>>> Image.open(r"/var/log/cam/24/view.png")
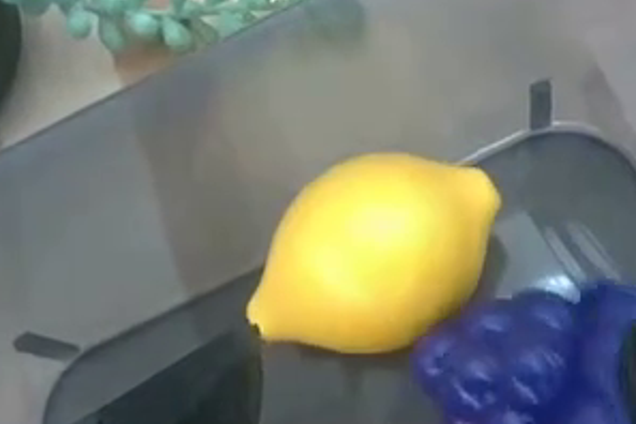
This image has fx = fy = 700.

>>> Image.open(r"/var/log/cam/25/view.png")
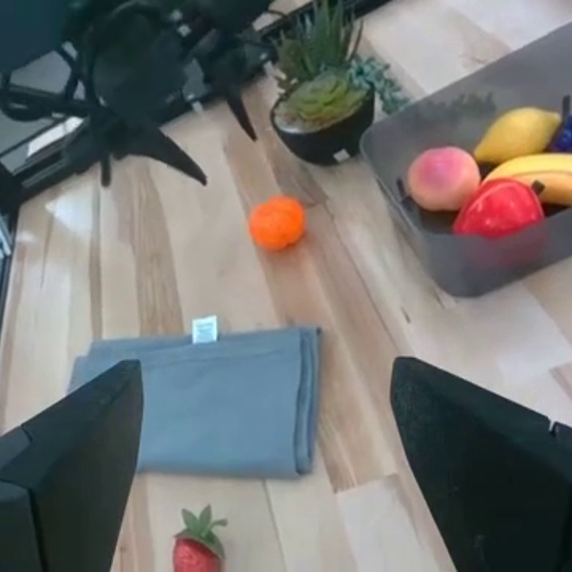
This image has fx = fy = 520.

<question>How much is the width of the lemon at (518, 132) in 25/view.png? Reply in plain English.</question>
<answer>The lemon at (518, 132) in 25/view.png: about 37 mm.</answer>
